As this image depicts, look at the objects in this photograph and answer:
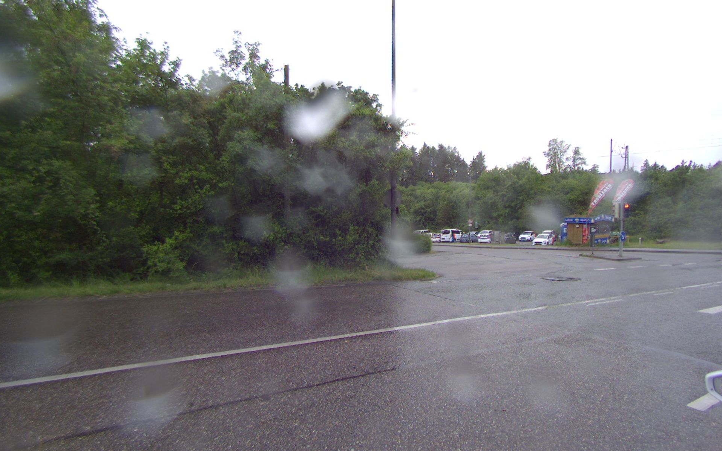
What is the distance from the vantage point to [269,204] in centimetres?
1165

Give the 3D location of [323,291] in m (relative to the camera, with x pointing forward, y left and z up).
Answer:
(11.27, 1.13, -1.94)

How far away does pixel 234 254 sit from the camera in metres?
11.9

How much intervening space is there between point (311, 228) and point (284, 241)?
3.78 feet

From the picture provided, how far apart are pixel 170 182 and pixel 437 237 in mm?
48188

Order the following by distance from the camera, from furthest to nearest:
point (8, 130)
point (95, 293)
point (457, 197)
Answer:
point (457, 197) > point (8, 130) > point (95, 293)

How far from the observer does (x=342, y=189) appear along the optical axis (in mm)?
11995

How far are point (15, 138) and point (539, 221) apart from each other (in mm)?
62697

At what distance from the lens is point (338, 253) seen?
1151 cm

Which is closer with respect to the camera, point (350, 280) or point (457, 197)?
point (350, 280)

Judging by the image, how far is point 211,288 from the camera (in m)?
8.25

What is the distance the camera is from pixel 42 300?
6.80 meters

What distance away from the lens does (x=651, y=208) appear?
51.7 meters

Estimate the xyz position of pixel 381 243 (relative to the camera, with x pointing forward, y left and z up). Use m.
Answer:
(12.56, -0.69, -0.60)

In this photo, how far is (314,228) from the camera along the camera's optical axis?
10.9m

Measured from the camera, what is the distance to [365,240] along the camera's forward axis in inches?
503

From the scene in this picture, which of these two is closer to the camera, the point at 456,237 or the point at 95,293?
the point at 95,293

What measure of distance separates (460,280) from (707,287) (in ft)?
20.8

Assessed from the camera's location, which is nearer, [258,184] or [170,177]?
[170,177]

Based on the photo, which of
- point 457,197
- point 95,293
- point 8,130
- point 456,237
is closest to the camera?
point 95,293

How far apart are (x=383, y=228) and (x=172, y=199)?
6670 mm

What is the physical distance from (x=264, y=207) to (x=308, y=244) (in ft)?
5.56

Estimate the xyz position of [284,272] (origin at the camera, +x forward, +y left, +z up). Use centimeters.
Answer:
(975, 202, -119)
